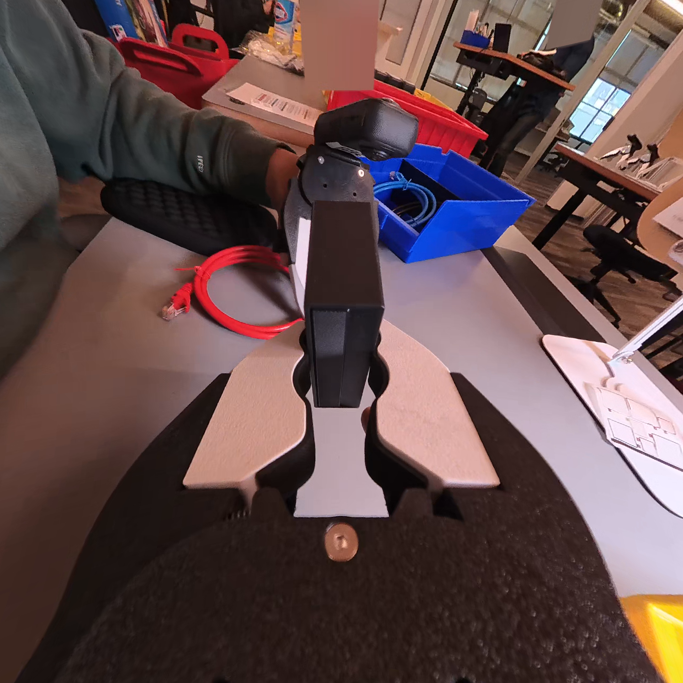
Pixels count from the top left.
| nearer of the switch at (344, 295) and the surface at (559, 216) | The switch at (344, 295) |
| farther from viewpoint the surface at (233, 419) vs the surface at (655, 40) | The surface at (655, 40) |
| closer: the surface at (625, 189) or the surface at (357, 503) | The surface at (357, 503) |
| the surface at (25, 312) depth value | 0.206 m |
| estimated depth of the surface at (518, 103) | 2.828 m |
| distance between the surface at (25, 312) and the switch at (344, 295) | 0.258 m |
